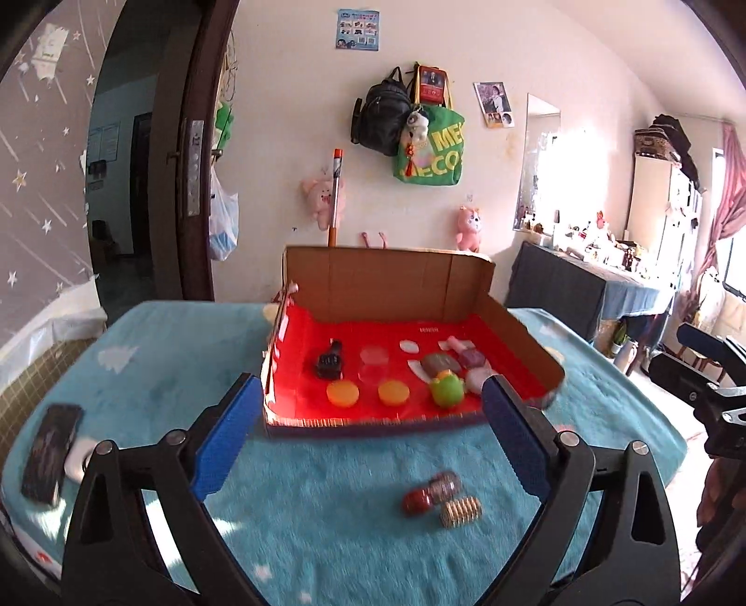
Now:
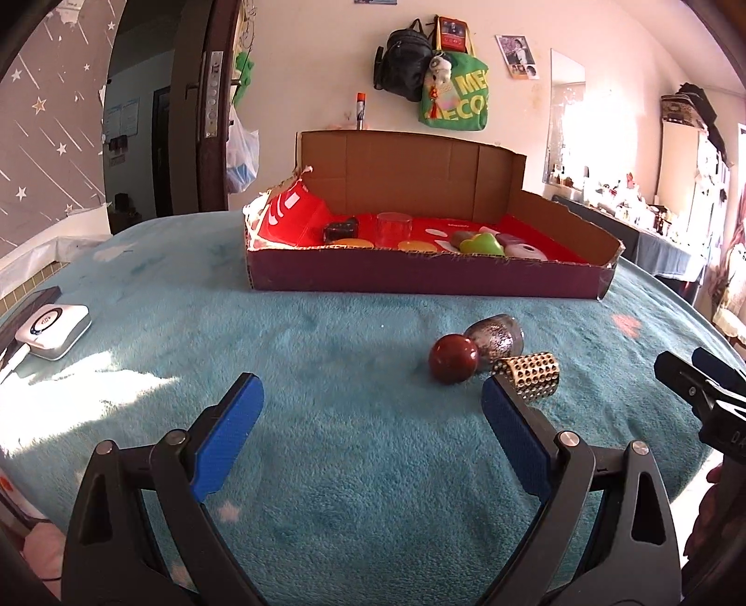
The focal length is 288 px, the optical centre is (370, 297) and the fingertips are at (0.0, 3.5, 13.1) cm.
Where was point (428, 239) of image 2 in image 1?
[403, 368]
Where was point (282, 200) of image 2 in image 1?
[277, 335]
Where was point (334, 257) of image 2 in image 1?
[333, 429]
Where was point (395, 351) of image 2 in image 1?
[380, 494]
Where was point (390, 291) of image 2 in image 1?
[373, 436]
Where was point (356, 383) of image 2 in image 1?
[358, 519]
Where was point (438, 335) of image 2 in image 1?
[408, 477]
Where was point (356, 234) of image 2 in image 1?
[342, 370]
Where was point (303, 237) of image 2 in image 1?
[300, 374]
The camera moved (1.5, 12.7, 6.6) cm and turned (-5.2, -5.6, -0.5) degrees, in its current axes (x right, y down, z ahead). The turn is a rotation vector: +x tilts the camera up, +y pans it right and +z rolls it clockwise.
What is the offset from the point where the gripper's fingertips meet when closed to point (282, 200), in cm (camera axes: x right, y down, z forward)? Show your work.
Same point in image 1: (277, 335)
Lens distortion: too large to triangulate
Depth by eye ~ 29.9 cm
Right of the camera ~ -9.8 cm
Down from the camera ~ -10.9 cm
From the fingertips = (right, down, depth) - fingertips = (-9.8, -10.9, 29.9) - (0.0, 3.5, 13.1) = (-9.8, -14.4, 16.8) cm
Between the fingers? no
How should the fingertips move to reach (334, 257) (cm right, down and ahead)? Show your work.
Same point in image 1: (333, 429)
Lens distortion: too large to triangulate
Depth by eye ~ 19.7 cm
Right of the camera = (x - centre x) * depth / focal length = (334 - 370) * 19.7 / 288 = -2.5 cm
Down from the camera = (y - centre y) * depth / focal length = (257 - 297) * 19.7 / 288 = -2.7 cm
From the fingertips = (right, down, depth) - fingertips = (-2.5, -2.7, 19.7) - (0.0, 3.5, 13.1) = (-2.5, -6.2, 6.6) cm
Between the fingers? no
